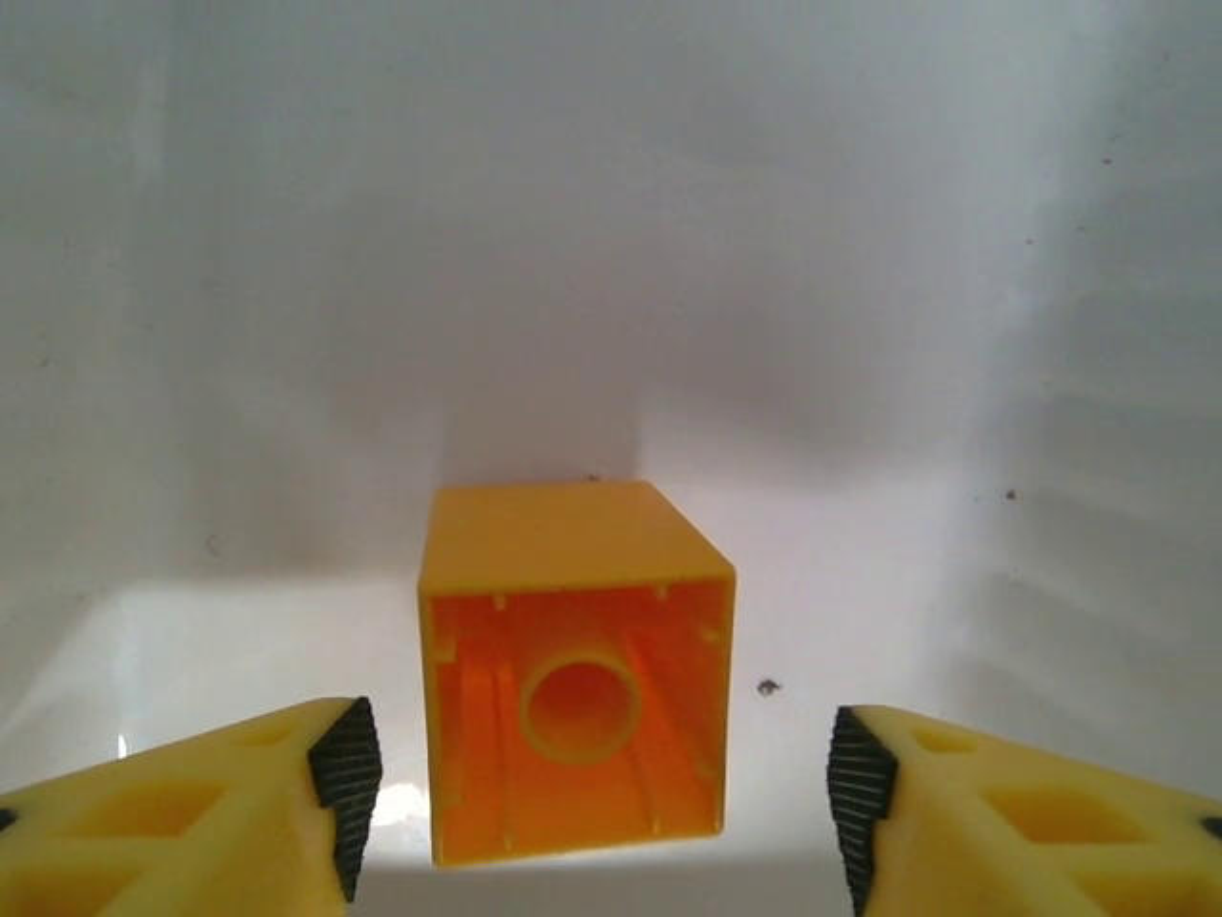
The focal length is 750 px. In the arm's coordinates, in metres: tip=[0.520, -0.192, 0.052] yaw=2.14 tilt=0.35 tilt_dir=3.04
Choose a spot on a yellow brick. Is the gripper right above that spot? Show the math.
Yellow brick: pixel (573, 669)
Where the gripper would land: (604, 739)
Offset right in the picture ≈ -0.006 m
Offset up in the picture ≈ 0.015 m
Picture right, in the arm's axes = (cos(yaw), sin(yaw)) = (cos(2.14), sin(2.14)) = (-0.539, 0.842)
Picture up, in the arm's axes = (-sin(yaw), cos(yaw)) = (-0.842, -0.539)
Move = offset right · picture right + offset up · picture up = -0.006 · (-0.539, 0.842) + 0.015 · (-0.842, -0.539) = (-0.009, -0.013) m
New position = tip + move = (0.520, -0.192) + (-0.009, -0.013) = (0.511, -0.205) m
Distance to move = √((-0.009)² + (-0.013)²) = 0.016 m
Lined up (within 0.02 m)? 0.016 < 0.02, so yes
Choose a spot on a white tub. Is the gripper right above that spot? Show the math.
White tub: pixel (573, 230)
Where the gripper would land: (604, 739)
Offset right in the picture ≈ 0.001 m
Offset up in the picture ≈ 0.065 m
Picture right, in the arm's axes = (cos(yaw), sin(yaw)) = (cos(2.14), sin(2.14)) = (-0.539, 0.842)
Picture up, in the arm's axes = (-sin(yaw), cos(yaw)) = (-0.842, -0.539)
Move = offset right · picture right + offset up · picture up = 0.001 · (-0.539, 0.842) + 0.065 · (-0.842, -0.539) = (-0.055, -0.034) m
New position = tip + move = (0.520, -0.192) + (-0.055, -0.034) = (0.465, -0.226) m
Distance to move = √((-0.055)² + (-0.034)²) = 0.065 m
Lined up (within 0.02 m)? 0.065 ≥ 0.02, so no
